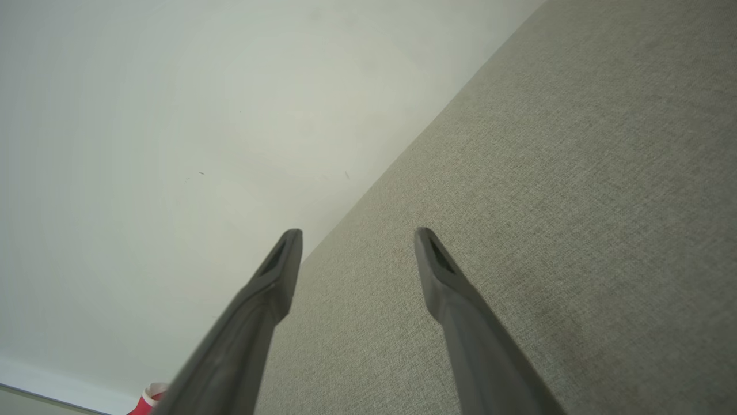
[request] Say the depth of the surface at (430, 353). Use metres. A rough figure will do.
[reply] 0.19 meters
[request] depth check: the surface at (178, 357) vs the surface at (562, 124), which is farther
[reply] The surface at (178, 357)
[request] Let me check the distance from the surface at (190, 391) to the surface at (133, 282). Use metres. A rough figure will do.
[reply] 0.85 meters
[request] Which object, the surface at (207, 278) or the surface at (190, 391), has more distance to the camera?
[reply] The surface at (207, 278)
[request] Give the depth of the surface at (133, 282) relative to the camera. Use metres. A rough figure will do.
[reply] 0.69 meters
[request] How far off is the surface at (66, 307) from whoever took this picture? Use metres. A rough figure will do.
[reply] 0.71 meters
[request] how far is it the surface at (562, 124) to the surface at (178, 357)
Use metres. A rough figure will do.
[reply] 1.08 meters
[request] I'm wondering how far the surface at (430, 353) is from the surface at (207, 278). Use metres. A rough figure will do.
[reply] 0.68 meters
